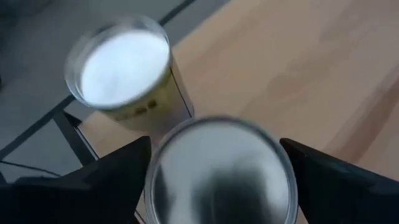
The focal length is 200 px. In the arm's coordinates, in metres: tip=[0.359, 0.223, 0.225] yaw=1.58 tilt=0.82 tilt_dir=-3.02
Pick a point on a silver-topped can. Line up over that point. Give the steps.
Silver-topped can: pixel (218, 174)
Spot straight below the gripper: (219, 149)
Offset right in the picture ≈ 0.000 m
Offset up in the picture ≈ -0.017 m
Picture right, in the arm's axes = (cos(yaw), sin(yaw)) = (cos(1.58), sin(1.58)) = (-0.009, 1.000)
Picture up, in the arm's axes = (-sin(yaw), cos(yaw)) = (-1.000, -0.009)
Move = offset right * picture right + offset up * picture up = 0.000 * (-0.009, 1.000) + (-0.017) * (-1.000, -0.009) = (0.017, 0.000) m
Target = tip + move = (0.359, 0.223) + (0.017, 0.000) = (0.376, 0.223) m
Length of the move = sqrt(0.017^2 + 0.000^2) = 0.017 m
Lined up already (within 0.02 m)? 0.017 < 0.02, so yes
